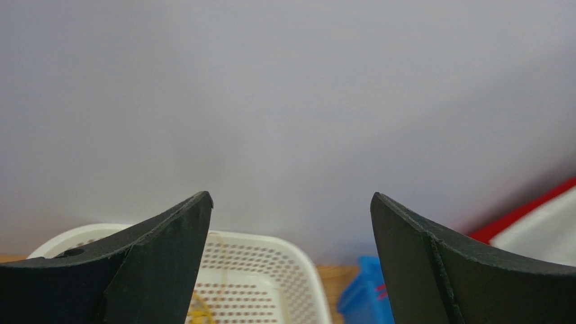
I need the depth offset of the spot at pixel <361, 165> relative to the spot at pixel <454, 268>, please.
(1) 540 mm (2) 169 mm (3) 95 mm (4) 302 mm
4

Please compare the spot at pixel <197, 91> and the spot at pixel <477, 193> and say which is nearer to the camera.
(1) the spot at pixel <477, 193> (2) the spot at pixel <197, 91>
2

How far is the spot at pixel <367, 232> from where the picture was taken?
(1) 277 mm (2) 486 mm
2

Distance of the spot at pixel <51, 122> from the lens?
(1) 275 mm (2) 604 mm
1

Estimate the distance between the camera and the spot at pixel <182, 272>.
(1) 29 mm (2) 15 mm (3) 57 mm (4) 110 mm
4

